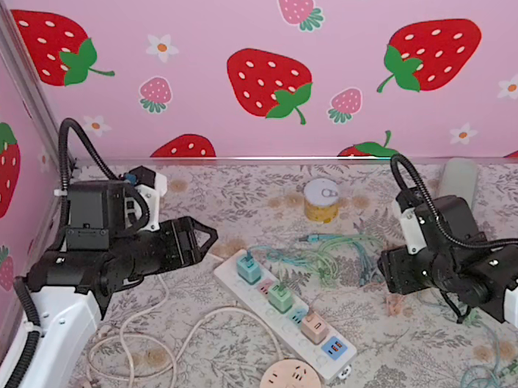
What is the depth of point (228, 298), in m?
1.013
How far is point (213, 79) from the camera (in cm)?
112.1
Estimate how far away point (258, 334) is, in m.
0.966
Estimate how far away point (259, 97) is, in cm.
115.4
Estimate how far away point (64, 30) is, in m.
1.030
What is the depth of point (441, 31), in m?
1.035
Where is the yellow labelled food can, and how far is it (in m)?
(320, 196), 1.105 m
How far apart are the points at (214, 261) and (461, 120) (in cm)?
62.8
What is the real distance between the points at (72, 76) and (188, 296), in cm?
51.5
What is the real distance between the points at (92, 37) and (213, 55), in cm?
23.1
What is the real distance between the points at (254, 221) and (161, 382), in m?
0.381
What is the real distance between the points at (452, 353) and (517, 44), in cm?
61.7
